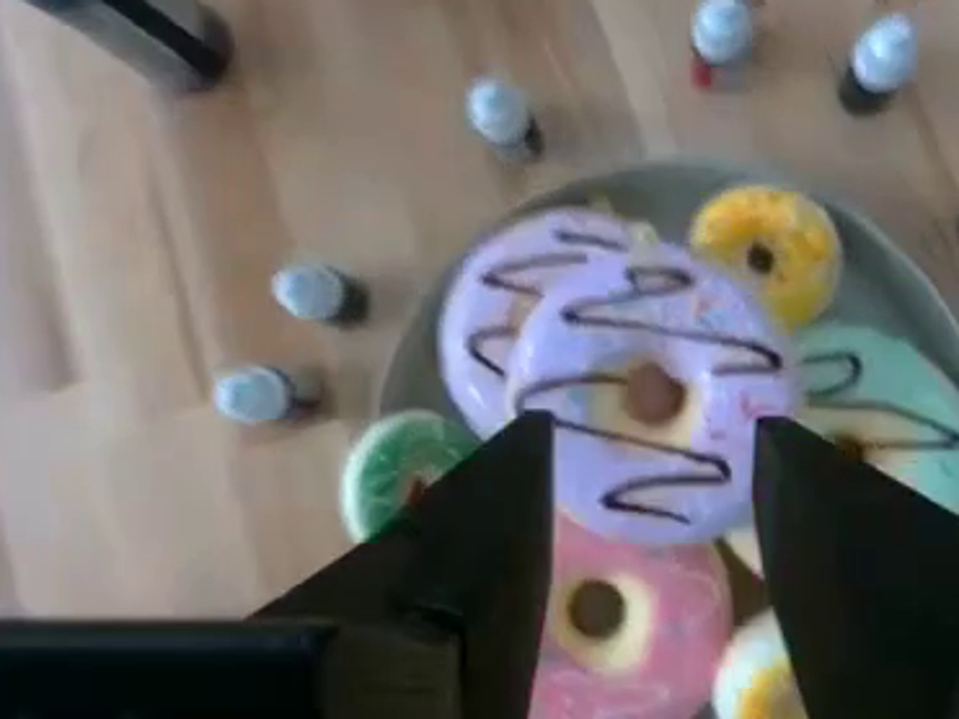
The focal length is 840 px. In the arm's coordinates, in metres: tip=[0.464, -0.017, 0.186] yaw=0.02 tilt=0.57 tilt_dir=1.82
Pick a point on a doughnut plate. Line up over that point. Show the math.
Doughnut plate: pixel (887, 296)
Going straight down, the gripper lands at: (695, 470)
Error right in the picture: about 0.060 m
Error up in the picture: about 0.054 m
Picture right, in the arm's axes = (cos(yaw), sin(yaw)) = (cos(0.02), sin(0.02)) = (1.000, 0.020)
Picture up, in the arm's axes = (-sin(yaw), cos(yaw)) = (-0.020, 1.000)
Move = error right * picture right + error up * picture up = 0.060 * (1.000, 0.020) + 0.054 * (-0.020, 1.000) = (0.059, 0.055) m
Goal = tip + move = (0.464, -0.017) + (0.059, 0.055) = (0.523, 0.038) m
Distance to move = sqrt(0.059^2 + 0.055^2) = 0.081 m
Lined up already (within 0.02 m)? 0.081 >= 0.02, so no
